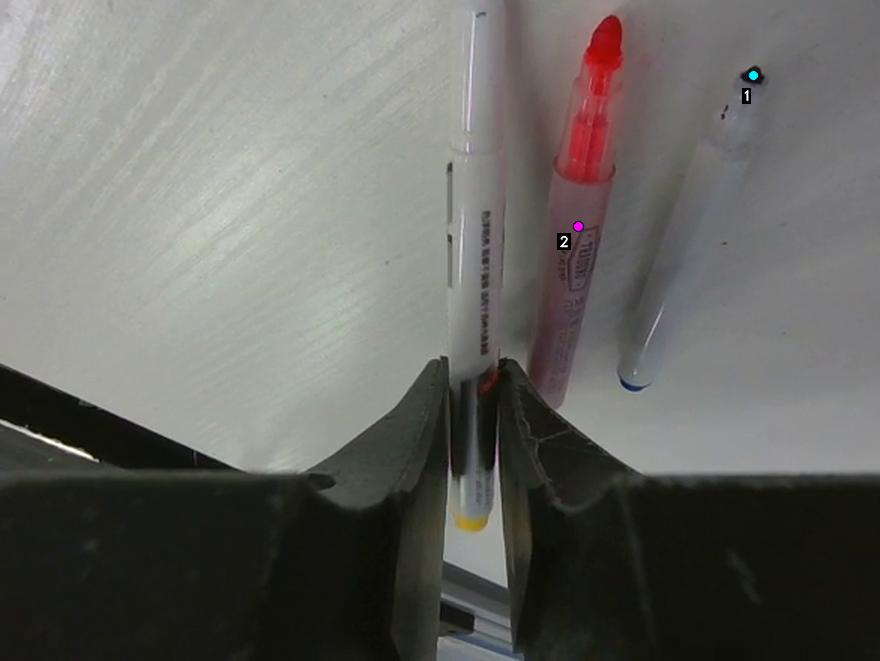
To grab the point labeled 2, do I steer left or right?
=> Pretty sure it's right.
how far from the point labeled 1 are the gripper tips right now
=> approx 91 mm
